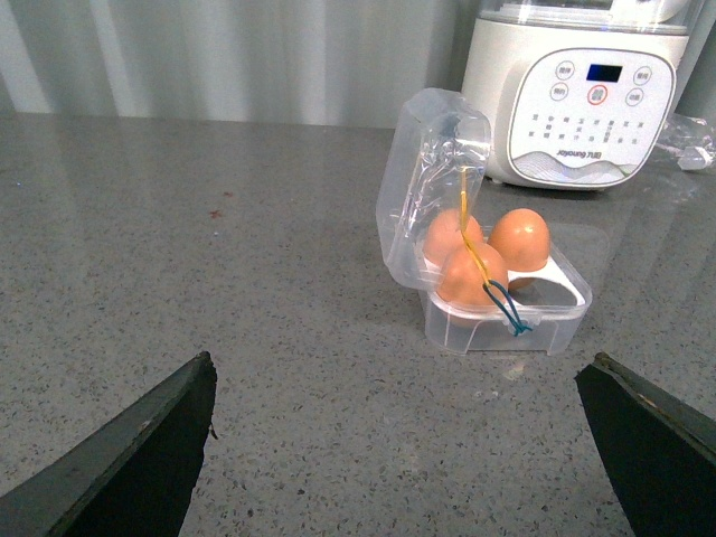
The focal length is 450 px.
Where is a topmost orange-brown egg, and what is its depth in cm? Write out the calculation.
Position in the image: (520, 234)
Endpoints: (504, 216), (543, 266)
Size in the image = sqrt((543 - 504)^2 + (266 - 216)^2) = 63 px
Real size: about 4.2 cm
Distance = focal length * real size / size in the image = 450 * 4.2 / 63 = 30.0 cm
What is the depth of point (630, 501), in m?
0.085
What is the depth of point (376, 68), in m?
0.679
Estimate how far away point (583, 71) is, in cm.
41.9
